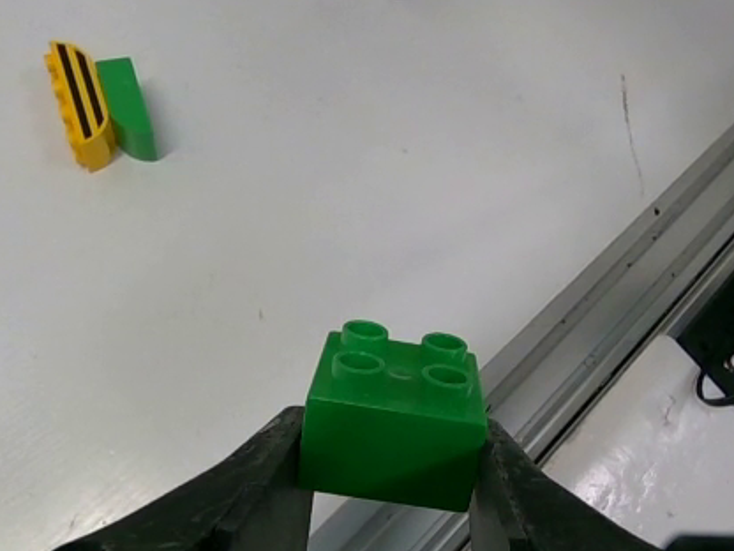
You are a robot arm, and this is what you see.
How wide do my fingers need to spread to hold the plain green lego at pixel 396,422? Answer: Around 3.1 cm, I'd say.
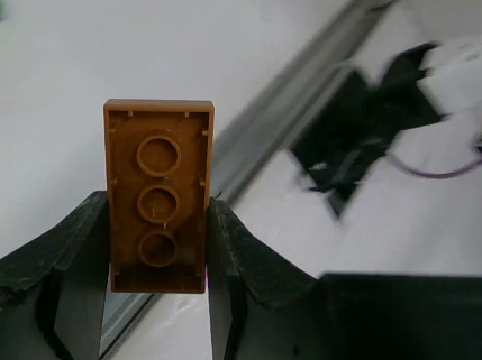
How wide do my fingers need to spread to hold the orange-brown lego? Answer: Around 3.1 cm, I'd say.
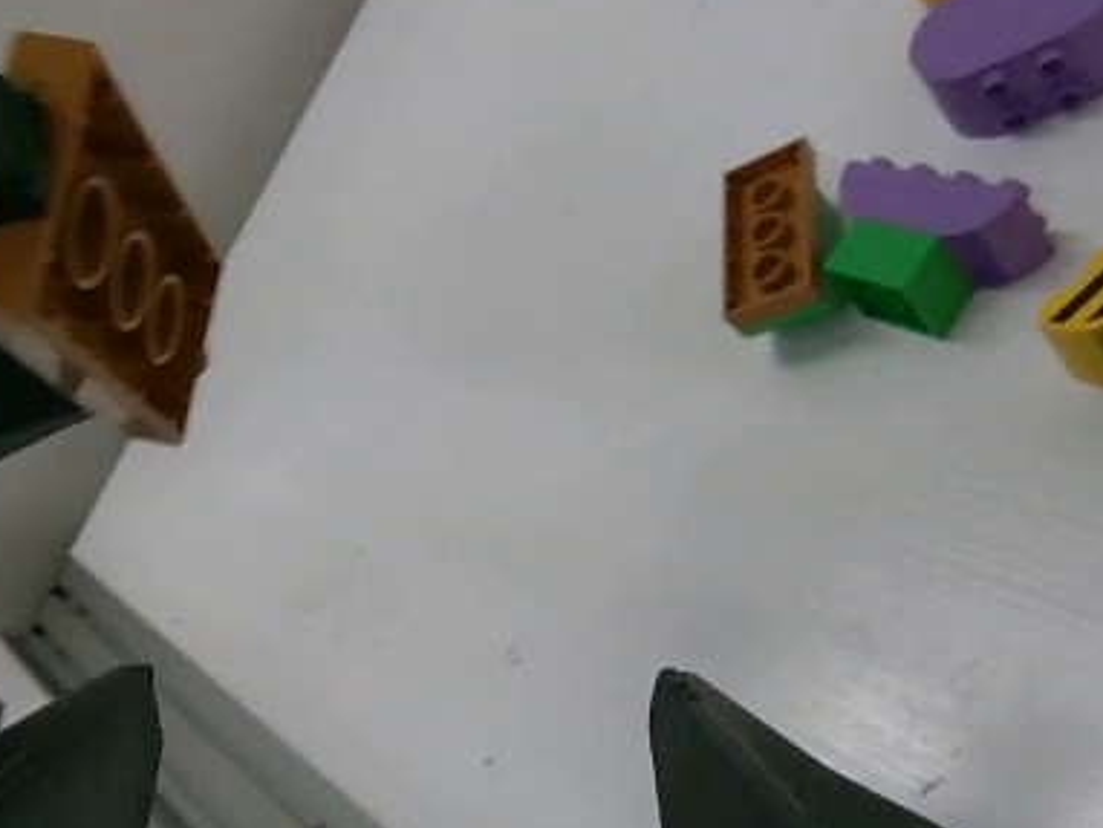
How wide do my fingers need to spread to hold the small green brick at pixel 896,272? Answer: Around 3.1 cm, I'd say.
